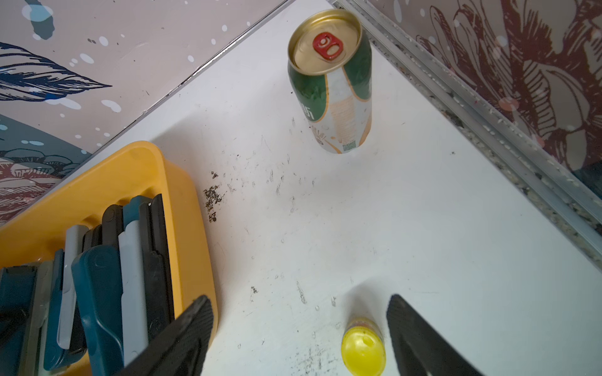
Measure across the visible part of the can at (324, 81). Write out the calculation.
Real size ≈ 6.1 cm
Edge pixels: (290, 81), (371, 81)
Size in pixels = 371 - 290 = 81 px
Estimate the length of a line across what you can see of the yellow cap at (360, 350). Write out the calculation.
Real size ≈ 3.2 cm
Edge pixels: (341, 350), (384, 350)
Size in pixels = 384 - 341 = 43 px
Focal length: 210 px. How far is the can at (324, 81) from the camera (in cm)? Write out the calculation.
Depth = focal length · real size / size in pixels = 210 · 6.1 / 81 = 15.8 cm
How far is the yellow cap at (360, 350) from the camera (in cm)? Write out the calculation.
Depth = focal length · real size / size in pixels = 210 · 3.2 / 43 = 15.6 cm
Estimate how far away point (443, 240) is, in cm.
19.4
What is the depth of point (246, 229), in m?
0.257
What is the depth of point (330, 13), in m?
0.156
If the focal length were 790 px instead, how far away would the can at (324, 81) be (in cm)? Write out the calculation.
Depth = focal length · real size / size in pixels = 790 · 6.1 / 81 = 59.5 cm
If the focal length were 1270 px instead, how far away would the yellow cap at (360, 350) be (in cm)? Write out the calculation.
Depth = focal length · real size / size in pixels = 1270 · 3.2 / 43 = 94.5 cm
